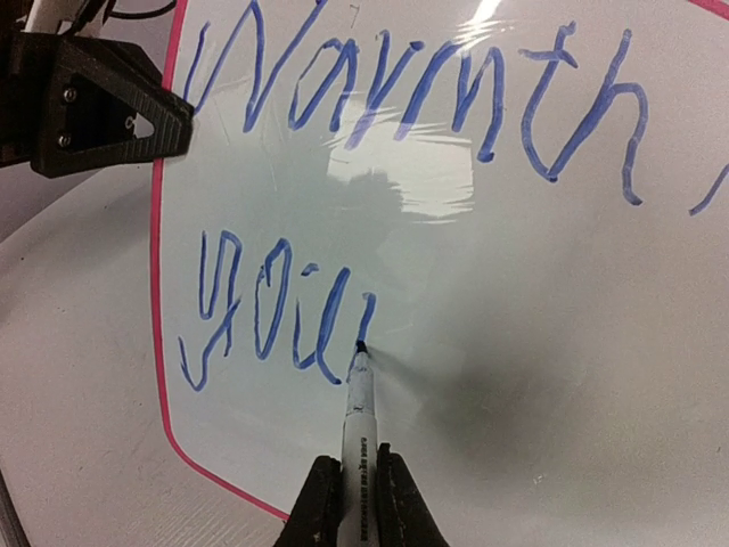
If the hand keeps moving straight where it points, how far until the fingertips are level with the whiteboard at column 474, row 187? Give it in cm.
5.1 cm
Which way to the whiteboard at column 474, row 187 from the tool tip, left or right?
Right
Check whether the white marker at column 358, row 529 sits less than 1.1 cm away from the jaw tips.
No
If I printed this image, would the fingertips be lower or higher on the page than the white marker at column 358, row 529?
Higher
